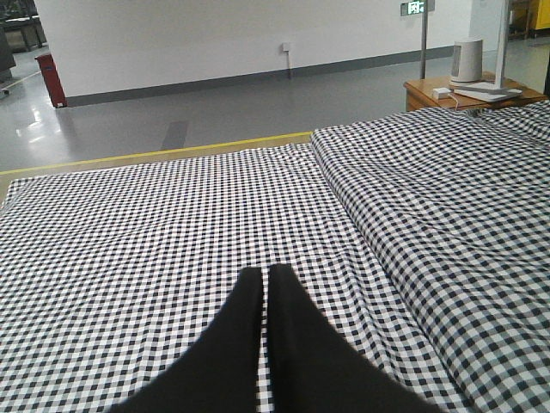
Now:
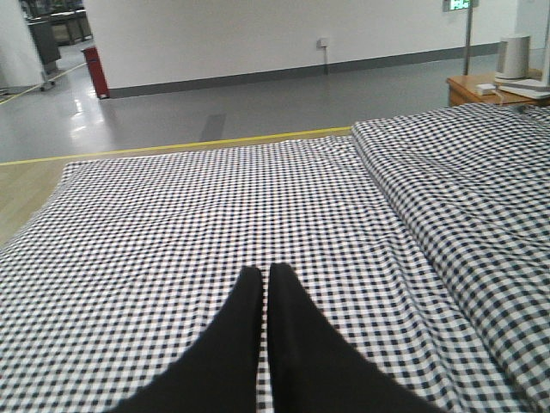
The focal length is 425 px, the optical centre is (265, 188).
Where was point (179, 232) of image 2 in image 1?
[130, 253]
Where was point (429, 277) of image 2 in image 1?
[387, 291]
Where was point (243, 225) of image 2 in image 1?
[199, 242]
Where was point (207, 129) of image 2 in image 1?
[169, 137]
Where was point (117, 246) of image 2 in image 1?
[62, 271]
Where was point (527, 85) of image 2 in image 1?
[480, 88]
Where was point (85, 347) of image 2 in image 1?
[21, 388]
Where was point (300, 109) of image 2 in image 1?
[264, 115]
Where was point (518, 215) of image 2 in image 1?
[473, 223]
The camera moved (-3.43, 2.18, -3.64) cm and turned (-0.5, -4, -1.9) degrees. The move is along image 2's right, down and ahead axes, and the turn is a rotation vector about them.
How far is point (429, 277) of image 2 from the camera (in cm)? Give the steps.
Same point in image 1: (387, 291)
Lens distortion: small
With the camera's turn undone = (387, 291) rotated by (0.5, 4, 1.9) degrees = (416, 294)
Parallax in y = 294 − 277 = 17 px
Pixels from centre = 294 − 188 = 106 px
Depth = (focal length × move down − pixels from centre × move ahead) ÷ parallax = (425 × 2.18 − 106 × (-3.64)) ÷ 17 = (926.5 − (-385.84)) ÷ 17 = 1312.34 ÷ 17 = 77.2 cm
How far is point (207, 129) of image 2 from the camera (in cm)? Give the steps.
Same point in image 1: (169, 137)
Lens distortion: small
With the camera's turn undone = (169, 137) rotated by (0.5, 4, 1.9) degrees = (201, 131)
Parallax in x = 201 − 207 = -6 px, too small to triangulate
Depth by eye ≈ 344.9 cm
